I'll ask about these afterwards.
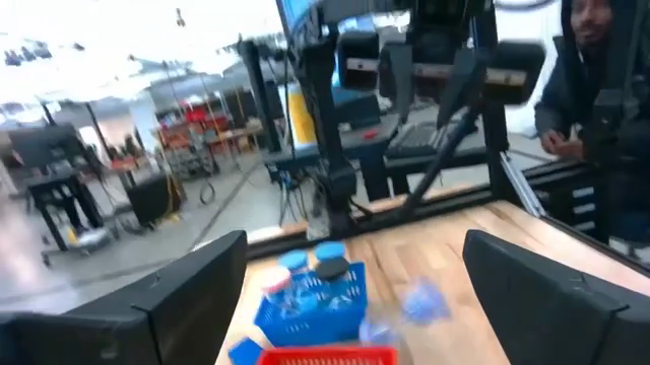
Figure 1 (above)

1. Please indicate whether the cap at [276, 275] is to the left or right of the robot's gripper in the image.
left
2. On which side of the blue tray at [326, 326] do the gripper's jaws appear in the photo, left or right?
right
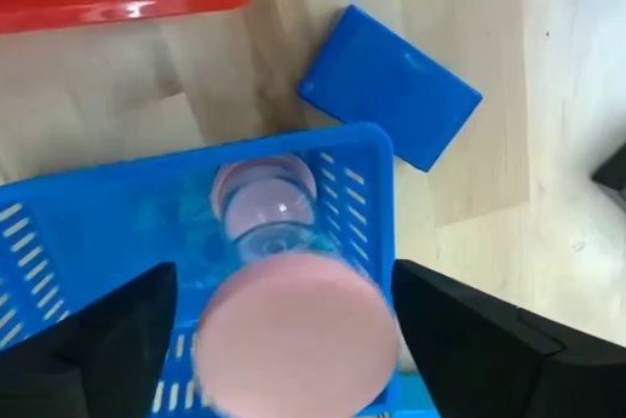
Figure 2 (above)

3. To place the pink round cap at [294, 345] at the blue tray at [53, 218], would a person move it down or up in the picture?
up
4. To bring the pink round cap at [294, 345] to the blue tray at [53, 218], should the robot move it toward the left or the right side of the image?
left
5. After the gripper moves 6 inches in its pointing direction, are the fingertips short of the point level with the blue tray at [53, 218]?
no
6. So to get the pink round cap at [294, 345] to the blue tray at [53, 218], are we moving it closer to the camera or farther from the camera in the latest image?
farther
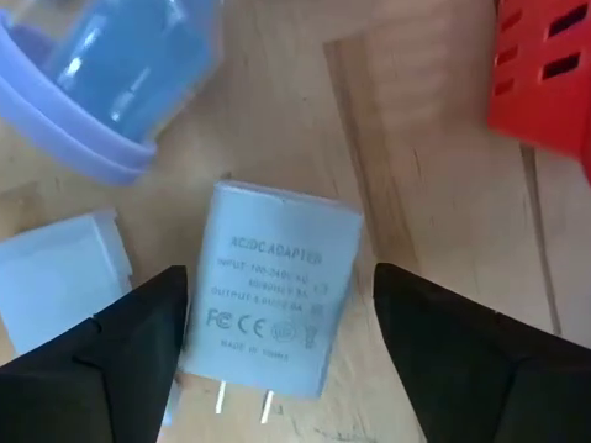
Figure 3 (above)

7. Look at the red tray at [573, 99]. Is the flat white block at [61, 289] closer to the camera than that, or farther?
farther
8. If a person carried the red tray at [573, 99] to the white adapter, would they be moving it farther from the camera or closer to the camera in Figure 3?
farther
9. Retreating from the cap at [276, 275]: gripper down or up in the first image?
up
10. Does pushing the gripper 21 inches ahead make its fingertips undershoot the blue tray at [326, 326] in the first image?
no
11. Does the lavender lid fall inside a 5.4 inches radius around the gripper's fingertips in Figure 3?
yes
